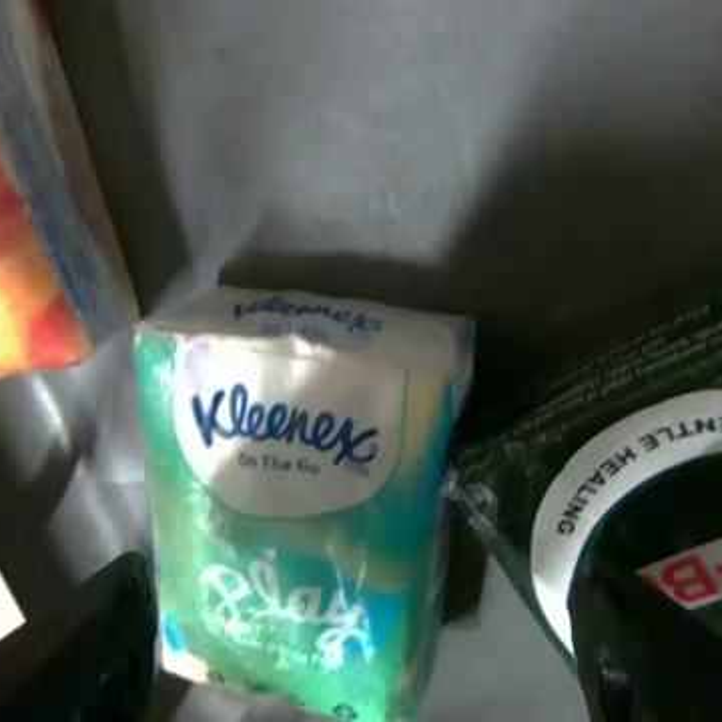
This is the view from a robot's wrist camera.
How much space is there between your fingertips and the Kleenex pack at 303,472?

0.7 in, roughly.

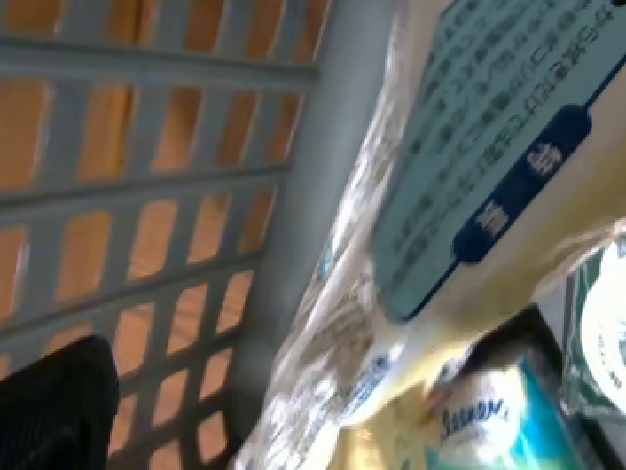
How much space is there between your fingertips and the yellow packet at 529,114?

1.9 in, roughly.

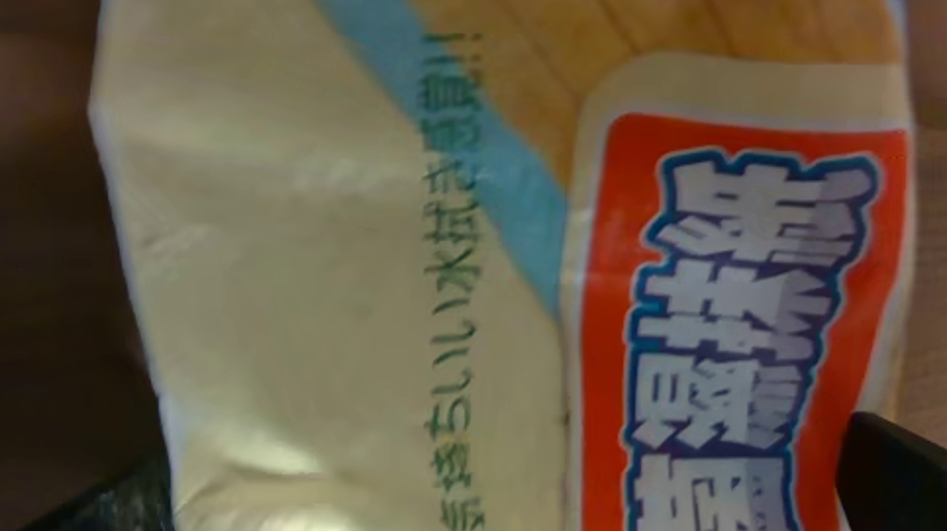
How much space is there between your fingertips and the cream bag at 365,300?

1.4 in, roughly.

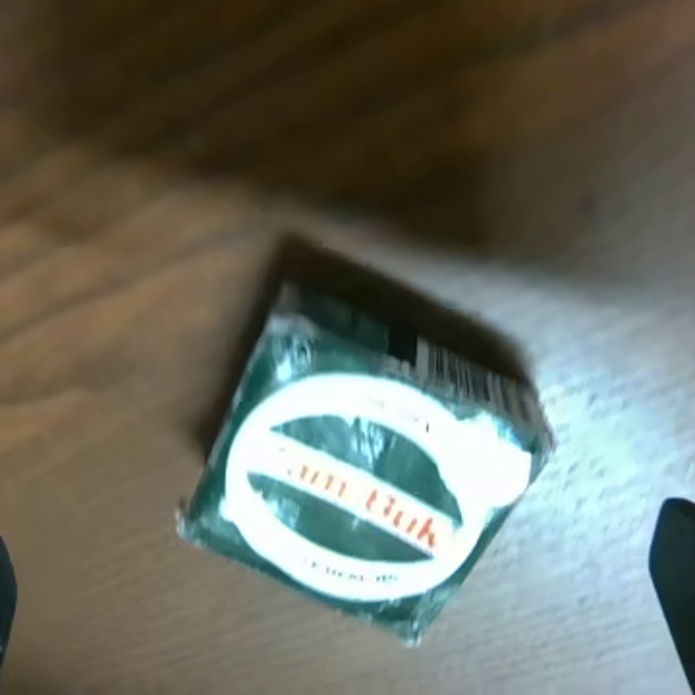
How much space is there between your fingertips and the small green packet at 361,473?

1.4 in, roughly.

